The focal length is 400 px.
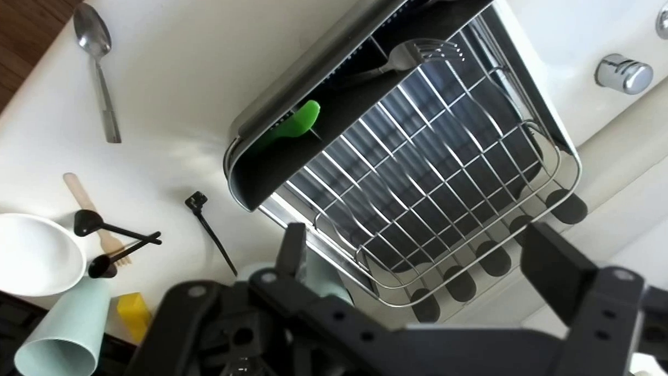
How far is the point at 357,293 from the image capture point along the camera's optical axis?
0.669m

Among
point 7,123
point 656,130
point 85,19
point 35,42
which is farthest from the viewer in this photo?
point 35,42

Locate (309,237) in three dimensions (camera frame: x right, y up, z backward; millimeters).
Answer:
(-31, -63, -512)

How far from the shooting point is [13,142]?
1.611 feet

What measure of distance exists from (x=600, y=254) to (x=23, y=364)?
2.488 feet

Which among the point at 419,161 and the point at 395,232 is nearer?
the point at 419,161

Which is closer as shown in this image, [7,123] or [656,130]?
[7,123]

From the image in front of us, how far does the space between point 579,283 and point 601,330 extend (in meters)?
0.043

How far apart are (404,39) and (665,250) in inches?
16.76

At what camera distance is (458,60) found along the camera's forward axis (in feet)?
1.592

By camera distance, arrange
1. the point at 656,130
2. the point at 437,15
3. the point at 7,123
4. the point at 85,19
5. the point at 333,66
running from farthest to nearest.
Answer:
the point at 656,130
the point at 7,123
the point at 85,19
the point at 437,15
the point at 333,66

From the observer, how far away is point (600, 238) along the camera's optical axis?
1.821 ft

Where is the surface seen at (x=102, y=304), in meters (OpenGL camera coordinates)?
(-0.328, -0.166, -0.576)

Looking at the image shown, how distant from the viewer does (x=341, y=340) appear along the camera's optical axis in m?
0.083

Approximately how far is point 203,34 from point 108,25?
3.87 inches

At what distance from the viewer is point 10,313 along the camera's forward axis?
60.1cm

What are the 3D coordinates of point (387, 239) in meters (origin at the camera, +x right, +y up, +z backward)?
(0.081, -0.078, -0.607)

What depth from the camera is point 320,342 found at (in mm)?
88

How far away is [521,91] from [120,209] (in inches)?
21.57

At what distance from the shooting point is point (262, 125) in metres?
0.382

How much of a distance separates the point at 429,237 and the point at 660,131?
0.362m

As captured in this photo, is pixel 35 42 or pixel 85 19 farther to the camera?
pixel 35 42

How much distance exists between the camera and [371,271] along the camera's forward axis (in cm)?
62.5
